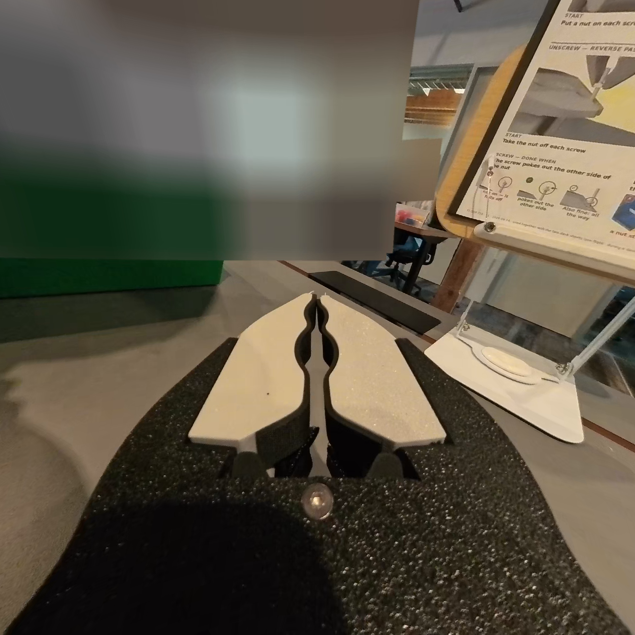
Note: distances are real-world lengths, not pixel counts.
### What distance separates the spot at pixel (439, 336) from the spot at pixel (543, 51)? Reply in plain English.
~36.0 cm

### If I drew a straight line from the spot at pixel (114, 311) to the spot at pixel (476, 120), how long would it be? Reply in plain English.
I'd say 48.4 cm.

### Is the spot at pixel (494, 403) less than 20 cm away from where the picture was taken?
nope

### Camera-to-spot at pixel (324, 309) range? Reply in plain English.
Roughly 11.4 cm from the viewpoint.

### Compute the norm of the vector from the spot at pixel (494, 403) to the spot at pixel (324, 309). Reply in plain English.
27.8 cm

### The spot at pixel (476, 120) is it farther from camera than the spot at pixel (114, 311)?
yep

